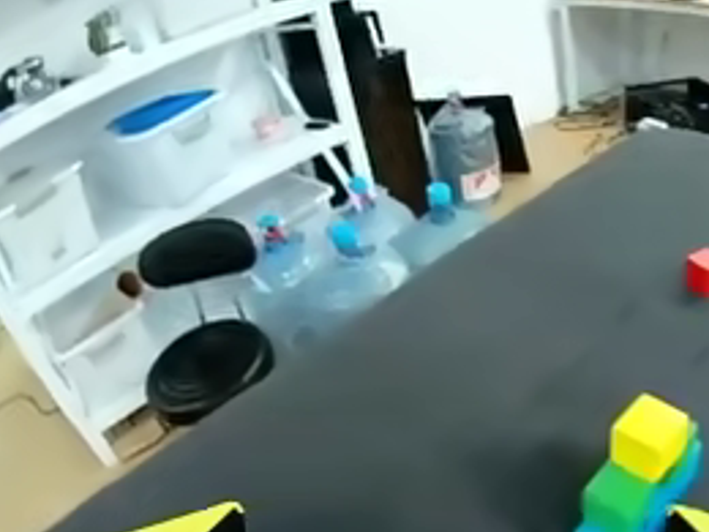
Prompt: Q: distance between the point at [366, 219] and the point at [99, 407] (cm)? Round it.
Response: 94 centimeters

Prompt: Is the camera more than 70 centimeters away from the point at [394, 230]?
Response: yes

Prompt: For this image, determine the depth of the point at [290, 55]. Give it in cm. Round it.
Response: 197 centimeters

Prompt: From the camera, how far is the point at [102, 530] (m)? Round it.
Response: 0.40 meters

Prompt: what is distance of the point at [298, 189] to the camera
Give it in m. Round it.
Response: 1.87 meters

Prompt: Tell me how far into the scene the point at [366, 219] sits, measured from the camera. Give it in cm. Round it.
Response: 153 centimeters

